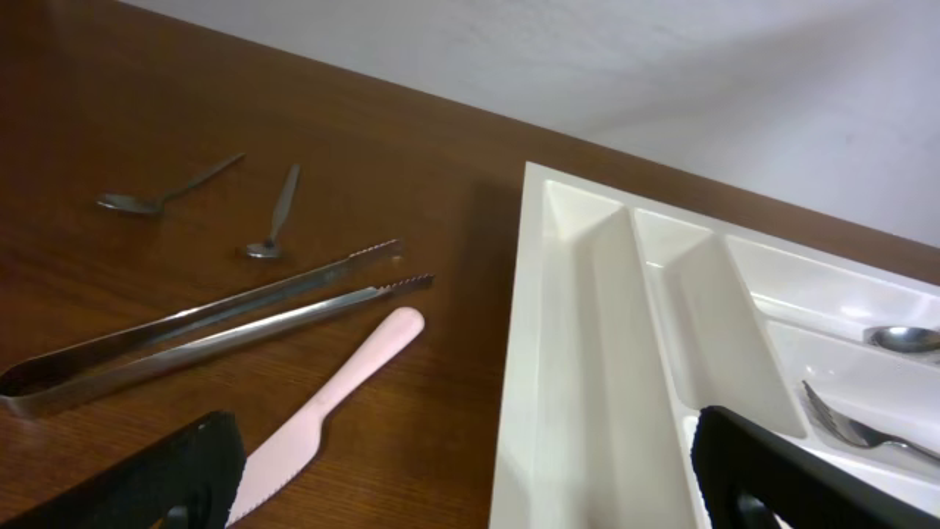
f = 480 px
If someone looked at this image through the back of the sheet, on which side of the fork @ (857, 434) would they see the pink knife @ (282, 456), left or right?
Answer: Right.
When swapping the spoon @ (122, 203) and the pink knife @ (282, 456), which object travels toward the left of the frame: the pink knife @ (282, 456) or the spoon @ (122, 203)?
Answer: The pink knife.
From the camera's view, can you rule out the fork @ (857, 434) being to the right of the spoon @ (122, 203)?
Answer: No.
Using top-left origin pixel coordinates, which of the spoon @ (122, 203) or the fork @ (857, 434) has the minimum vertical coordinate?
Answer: The spoon.
